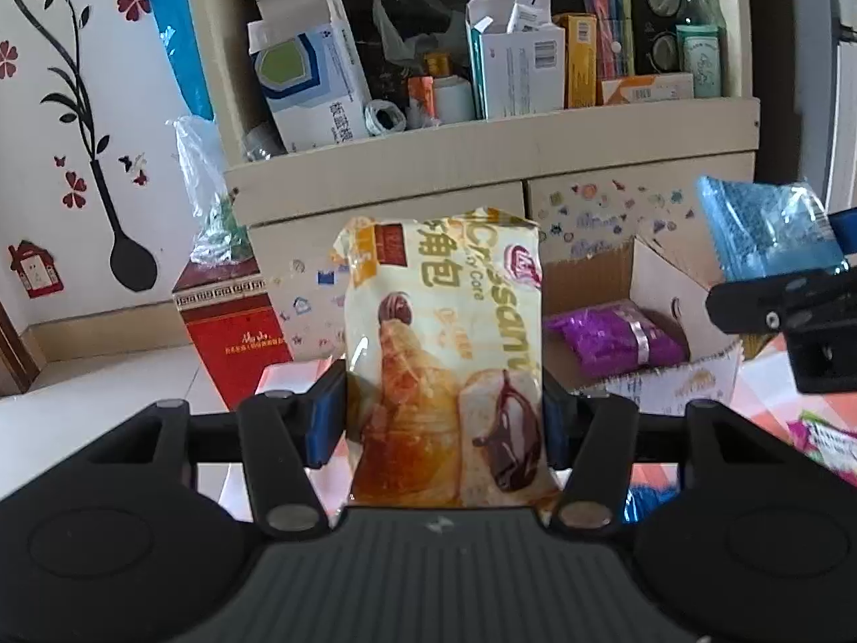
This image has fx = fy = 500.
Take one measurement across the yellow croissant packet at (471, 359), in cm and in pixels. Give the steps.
Actual span ≈ 5.0 cm
Edges: (347, 367), (541, 355)
Apparent span = √((541 - 347)² + (367 - 355)²) = 194 px
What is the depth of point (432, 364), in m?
0.12
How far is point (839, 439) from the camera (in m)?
0.24
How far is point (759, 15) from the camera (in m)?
0.45
